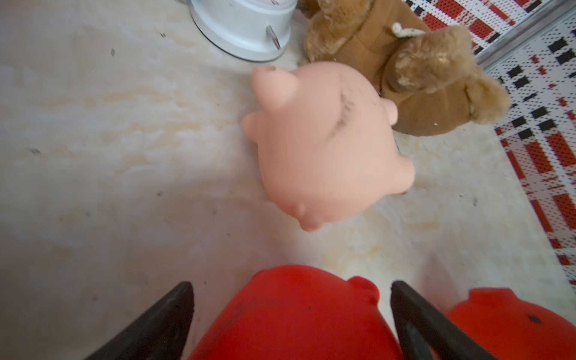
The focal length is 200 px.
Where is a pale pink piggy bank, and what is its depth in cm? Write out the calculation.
Position in the image: (333, 164)
Opposite edges: (301, 67), (354, 214)
Size in pixels = sqrt((354 - 301)^2 + (214 - 67)^2) = 156 px
True size ≈ 9.7 cm
Distance = focal length * true size / size in pixels = 200 * 9.7 / 156 = 12.4 cm
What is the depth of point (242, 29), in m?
0.206
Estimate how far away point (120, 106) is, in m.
0.163
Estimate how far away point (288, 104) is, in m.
0.127
